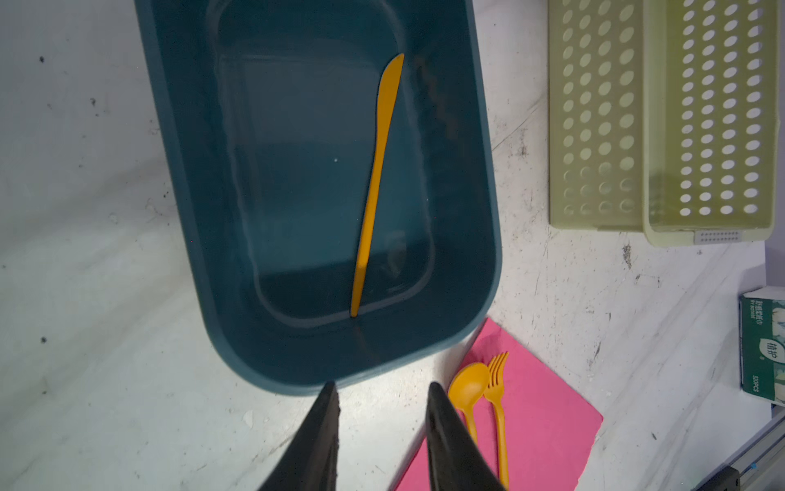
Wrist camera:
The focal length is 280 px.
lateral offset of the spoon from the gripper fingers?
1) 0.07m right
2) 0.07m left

1) 0.07m right

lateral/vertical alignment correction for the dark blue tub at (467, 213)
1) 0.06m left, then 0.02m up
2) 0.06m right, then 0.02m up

2) 0.06m right, then 0.02m up

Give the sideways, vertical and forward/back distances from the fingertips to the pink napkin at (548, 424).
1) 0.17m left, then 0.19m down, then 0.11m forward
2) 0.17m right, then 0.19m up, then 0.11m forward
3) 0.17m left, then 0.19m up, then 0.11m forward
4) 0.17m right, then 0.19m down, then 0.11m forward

4) 0.17m right, then 0.19m down, then 0.11m forward

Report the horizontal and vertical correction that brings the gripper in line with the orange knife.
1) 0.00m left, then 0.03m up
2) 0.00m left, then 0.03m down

1) 0.00m left, then 0.03m up

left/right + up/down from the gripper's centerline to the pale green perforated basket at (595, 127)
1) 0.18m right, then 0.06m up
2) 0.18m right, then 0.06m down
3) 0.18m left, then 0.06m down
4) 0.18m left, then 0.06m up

1) 0.18m right, then 0.06m up

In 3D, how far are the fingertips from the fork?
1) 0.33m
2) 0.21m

2) 0.21m

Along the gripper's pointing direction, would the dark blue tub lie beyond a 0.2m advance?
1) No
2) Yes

1) No

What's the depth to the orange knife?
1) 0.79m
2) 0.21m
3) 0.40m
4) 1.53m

2) 0.21m

